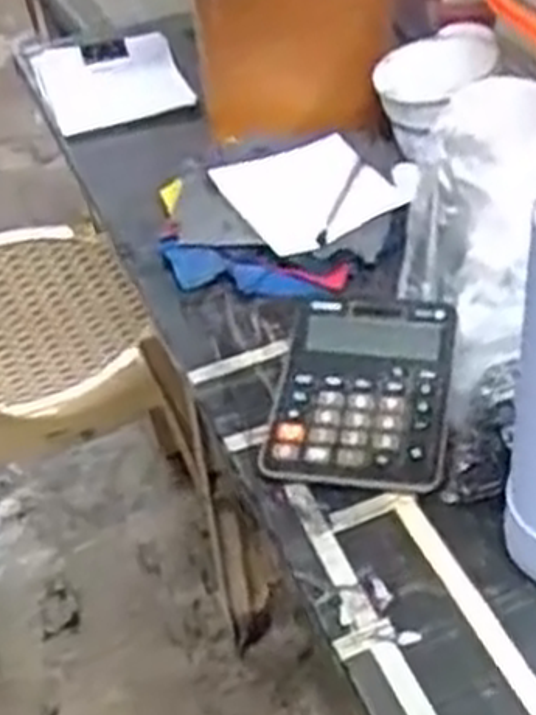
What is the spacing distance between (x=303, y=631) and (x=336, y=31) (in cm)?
87.6

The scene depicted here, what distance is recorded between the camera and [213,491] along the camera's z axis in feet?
4.230

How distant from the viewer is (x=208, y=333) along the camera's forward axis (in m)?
0.749

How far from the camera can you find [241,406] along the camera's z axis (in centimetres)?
69.4

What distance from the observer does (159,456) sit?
5.665 ft

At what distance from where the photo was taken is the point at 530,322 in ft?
1.633

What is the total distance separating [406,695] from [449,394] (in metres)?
0.198

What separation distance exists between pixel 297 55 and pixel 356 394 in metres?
0.288

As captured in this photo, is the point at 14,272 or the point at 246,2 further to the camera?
the point at 14,272

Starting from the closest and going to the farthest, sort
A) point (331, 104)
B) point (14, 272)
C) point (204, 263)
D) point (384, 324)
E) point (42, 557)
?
point (384, 324)
point (204, 263)
point (331, 104)
point (14, 272)
point (42, 557)

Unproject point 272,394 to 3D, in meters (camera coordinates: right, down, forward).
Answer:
(0.003, 0.022, 0.687)

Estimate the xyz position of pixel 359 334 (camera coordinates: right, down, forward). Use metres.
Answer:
(0.057, -0.014, 0.708)

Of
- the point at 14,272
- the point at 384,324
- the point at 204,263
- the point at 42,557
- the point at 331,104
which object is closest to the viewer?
the point at 384,324

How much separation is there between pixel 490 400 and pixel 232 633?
906 mm

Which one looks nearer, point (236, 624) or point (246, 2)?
point (246, 2)

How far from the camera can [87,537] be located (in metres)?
1.696

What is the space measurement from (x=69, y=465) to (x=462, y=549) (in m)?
1.237

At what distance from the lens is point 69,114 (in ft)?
3.313

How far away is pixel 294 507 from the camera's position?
0.634 m

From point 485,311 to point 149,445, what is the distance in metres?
1.084

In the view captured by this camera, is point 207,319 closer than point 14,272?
Yes

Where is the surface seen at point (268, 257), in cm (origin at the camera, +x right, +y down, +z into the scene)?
(0.1, -6.8, 78.6)

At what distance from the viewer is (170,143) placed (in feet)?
2.957
